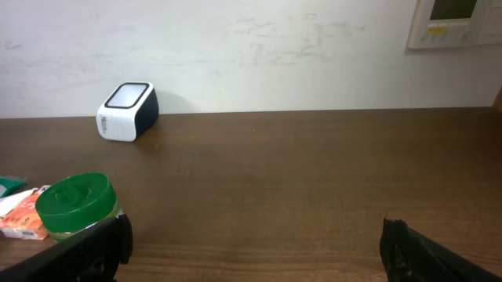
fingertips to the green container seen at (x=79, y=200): 22.2cm
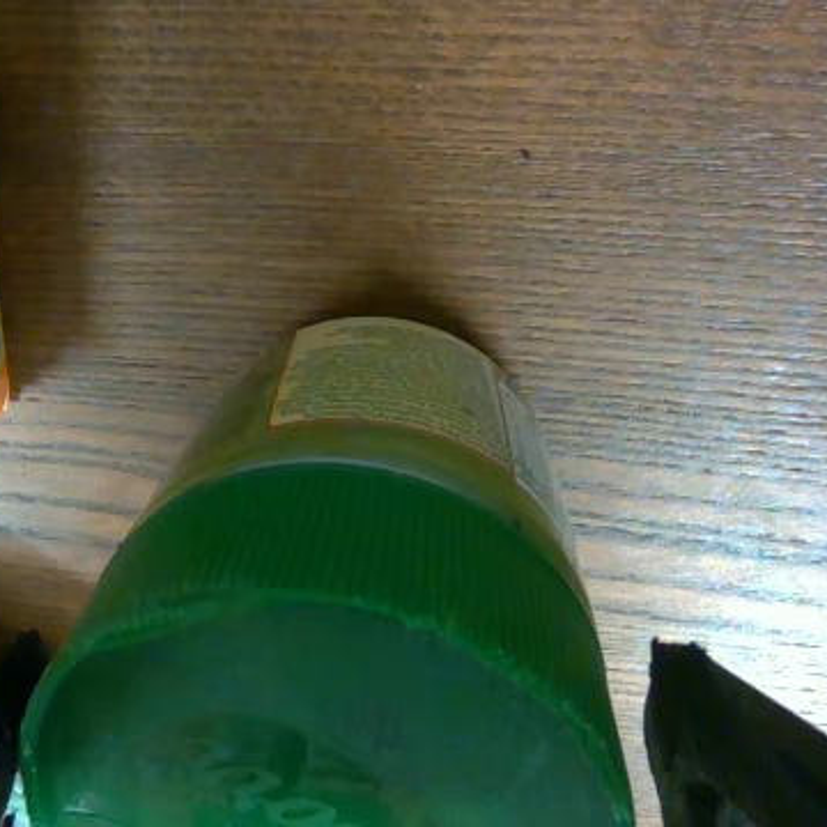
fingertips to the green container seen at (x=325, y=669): 2.9cm
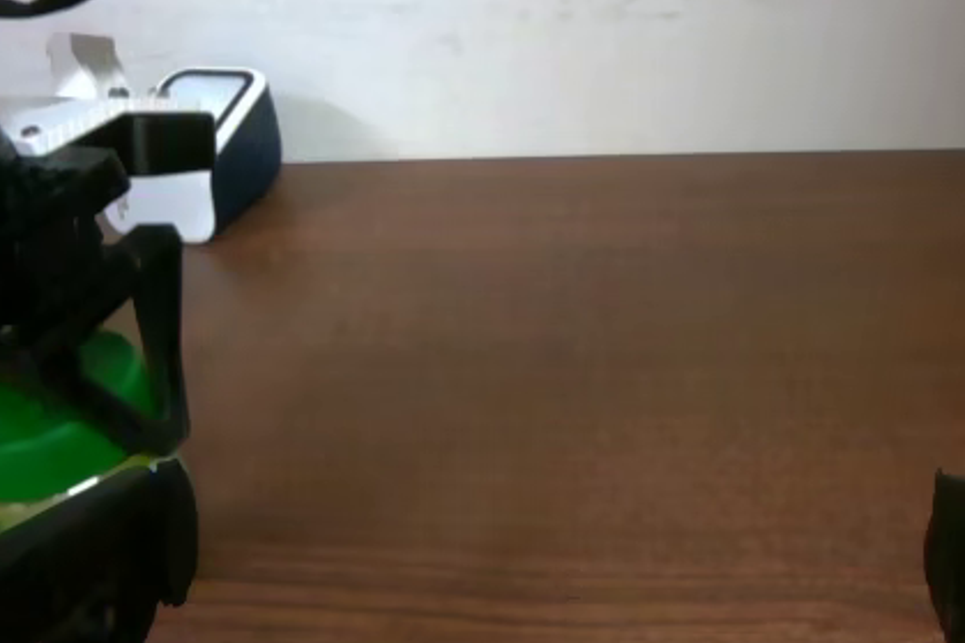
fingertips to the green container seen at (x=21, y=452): 21.3cm
